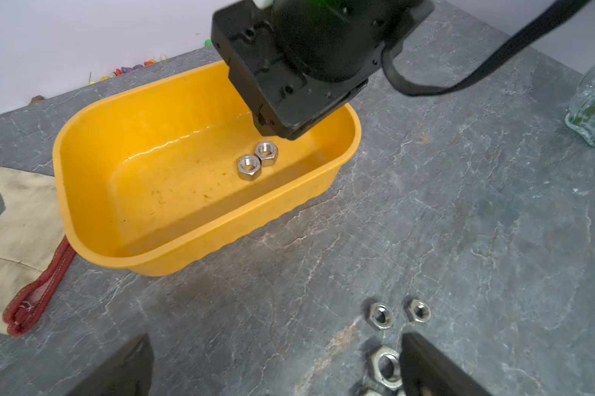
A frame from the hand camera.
Q1. Determine whether the gripper, moving straight ahead, would come within 5 centimetres of the nut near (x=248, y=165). Is it so? Write 1 for yes and 0 for no.
A1. 1

Q2. Along the gripper's pointing axis, does a displacement of 10 centimetres leave the fingertips short of the plane level with the nut? Write 1 for yes and 0 for no.
A2. 1

Q3. In this image, would the nut be right or left of the yellow storage box near (x=157, y=201)?
A3. right

